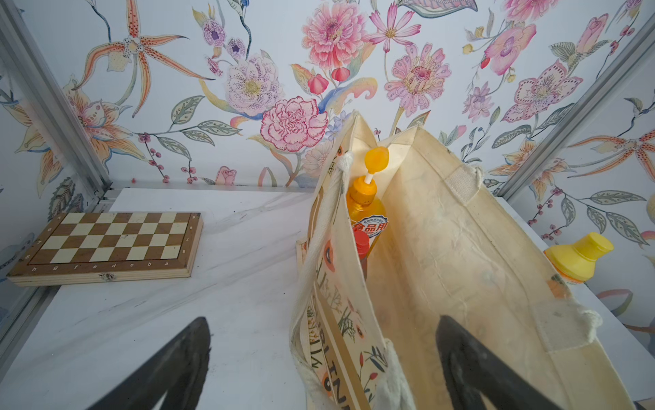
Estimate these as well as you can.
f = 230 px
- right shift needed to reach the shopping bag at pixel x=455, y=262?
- Yes
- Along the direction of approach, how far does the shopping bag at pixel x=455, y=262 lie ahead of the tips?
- 14.9 cm
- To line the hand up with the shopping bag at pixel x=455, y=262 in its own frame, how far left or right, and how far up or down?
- Right: 15.6 cm and down: 9.7 cm
